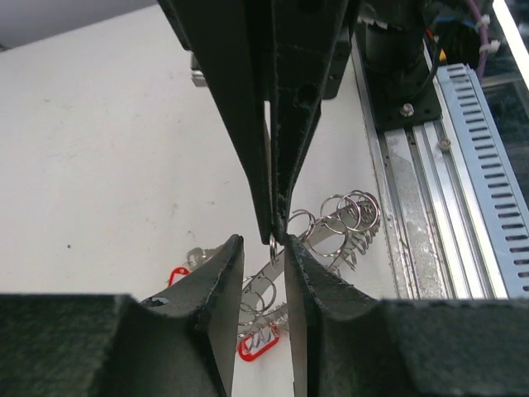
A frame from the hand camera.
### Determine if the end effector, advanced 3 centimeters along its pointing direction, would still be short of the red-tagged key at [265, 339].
no

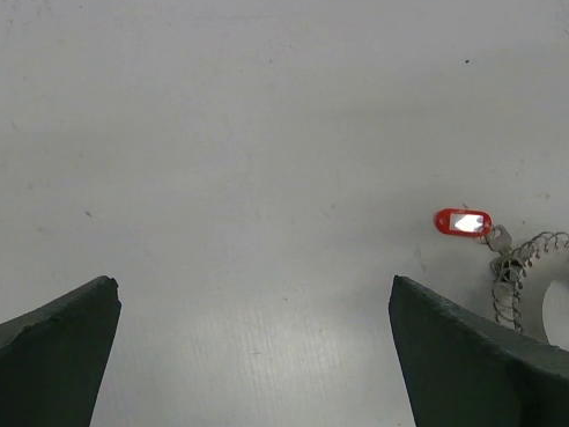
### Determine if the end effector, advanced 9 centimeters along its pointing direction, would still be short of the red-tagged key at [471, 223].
yes

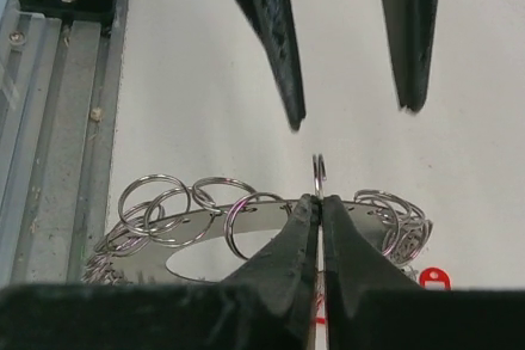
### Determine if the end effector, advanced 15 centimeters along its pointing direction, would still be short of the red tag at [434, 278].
no

